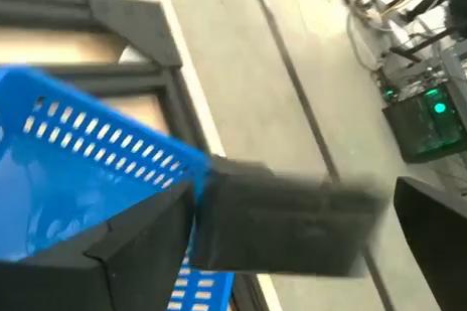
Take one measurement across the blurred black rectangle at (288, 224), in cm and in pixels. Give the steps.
True size ≈ 5.1 cm
Edges: (197, 210), (369, 237)
Size in pixels = √((369 - 197)² + (237 - 210)²) = 174 px
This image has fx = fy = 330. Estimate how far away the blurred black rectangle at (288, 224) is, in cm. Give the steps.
Distance = focal length × true size / size in pixels = 330 × 5.1 / 174 = 9.7 cm
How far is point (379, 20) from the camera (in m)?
3.083
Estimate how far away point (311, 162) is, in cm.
176.1
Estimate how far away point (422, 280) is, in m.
2.124
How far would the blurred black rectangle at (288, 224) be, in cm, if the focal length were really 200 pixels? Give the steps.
Distance = focal length × true size / size in pixels = 200 × 5.1 / 174 = 5.9 cm
